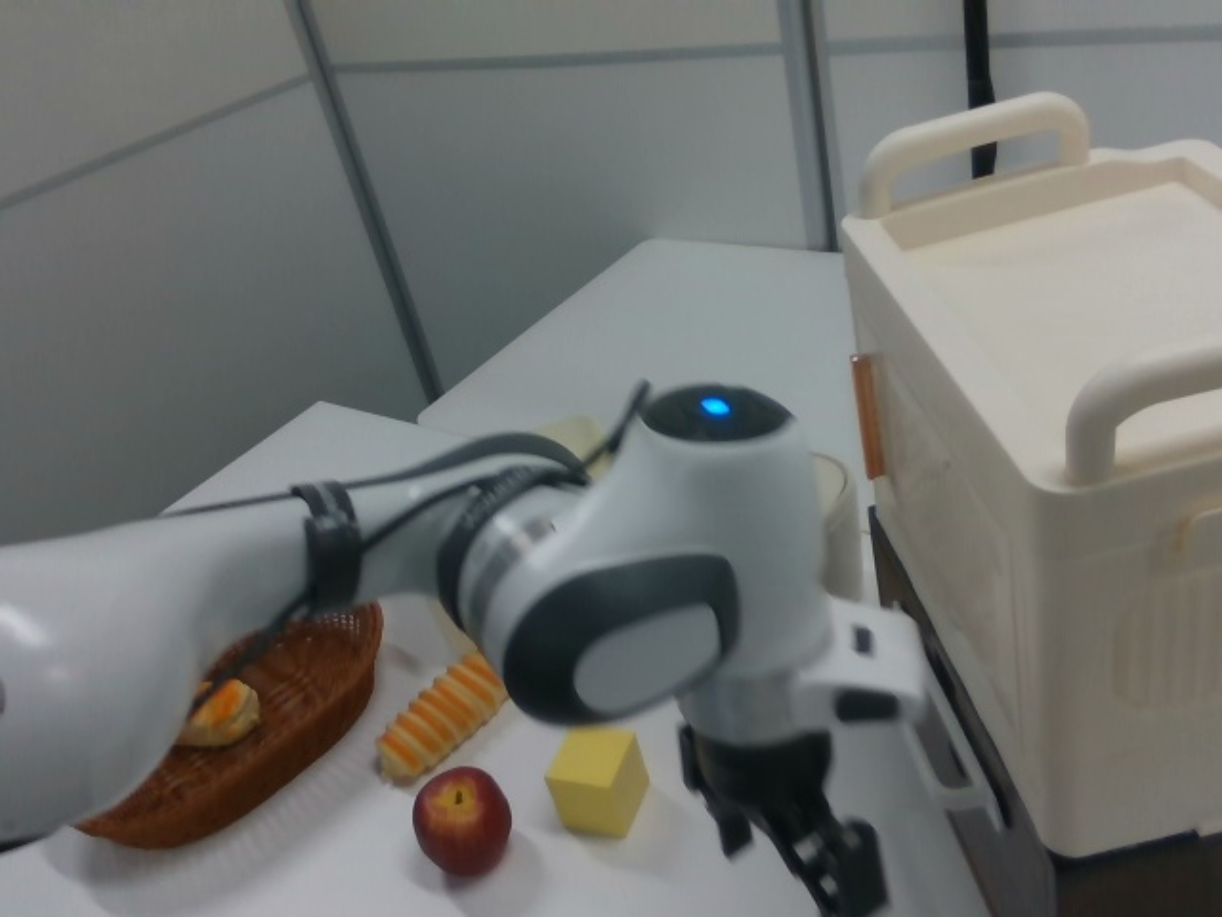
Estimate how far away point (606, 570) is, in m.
0.50
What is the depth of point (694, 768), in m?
0.71
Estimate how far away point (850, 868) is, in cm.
60.5
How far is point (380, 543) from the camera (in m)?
0.57
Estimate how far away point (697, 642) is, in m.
0.51
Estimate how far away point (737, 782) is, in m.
0.61
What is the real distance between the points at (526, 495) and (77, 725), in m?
0.22
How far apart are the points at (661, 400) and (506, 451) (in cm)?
9.5
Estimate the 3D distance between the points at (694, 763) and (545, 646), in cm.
25.3
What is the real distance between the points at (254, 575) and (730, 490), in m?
0.22
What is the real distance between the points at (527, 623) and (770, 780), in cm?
19.0
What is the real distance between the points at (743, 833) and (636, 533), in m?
0.32
